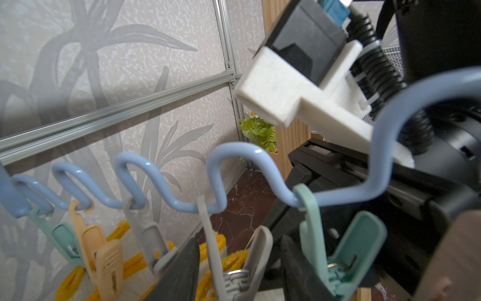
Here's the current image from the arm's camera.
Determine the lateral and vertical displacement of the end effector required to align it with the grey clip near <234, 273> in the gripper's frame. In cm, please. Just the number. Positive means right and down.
-0.3, 1.3
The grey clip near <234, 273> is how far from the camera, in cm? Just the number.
9.5
